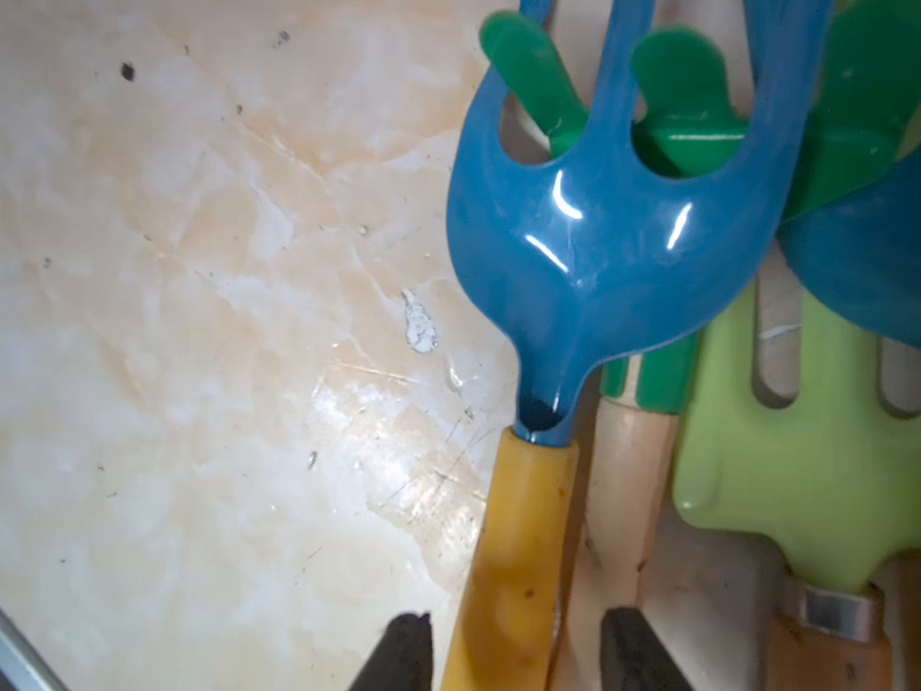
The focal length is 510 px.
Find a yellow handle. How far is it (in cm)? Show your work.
Pixel: (493, 689)
Opposite edges: (456, 625), (551, 644)
Size in the image = sqrt((551 - 456)^2 + (644 - 625)^2) = 97 px
Real size: about 2.0 cm
Depth = focal length * real size / size in the image = 510 * 2.0 / 97 = 10.5 cm
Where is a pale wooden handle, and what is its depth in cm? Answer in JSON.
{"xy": [635, 433], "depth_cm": 10.8}
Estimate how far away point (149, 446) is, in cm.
15.5
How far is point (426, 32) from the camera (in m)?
0.137
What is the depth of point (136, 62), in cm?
15.2
